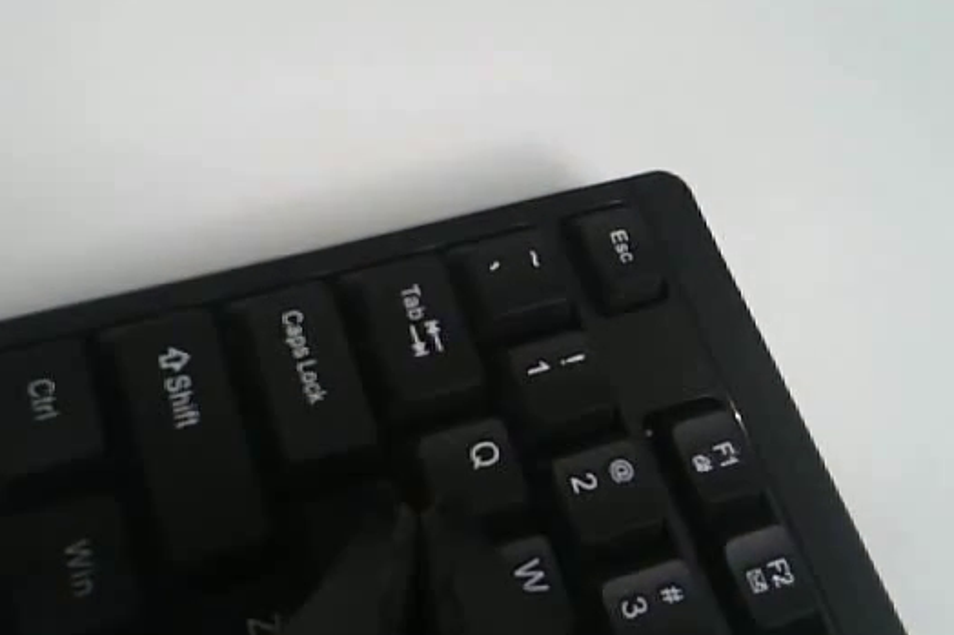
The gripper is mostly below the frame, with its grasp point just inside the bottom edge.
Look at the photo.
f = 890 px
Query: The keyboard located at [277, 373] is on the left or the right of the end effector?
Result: Left, no doubt.
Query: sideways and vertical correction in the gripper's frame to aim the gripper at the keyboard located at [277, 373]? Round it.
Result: The gripper should go 1 in left and 1 in up.
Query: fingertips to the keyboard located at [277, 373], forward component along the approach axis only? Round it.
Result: Roughly 1 in ahead of the tips.
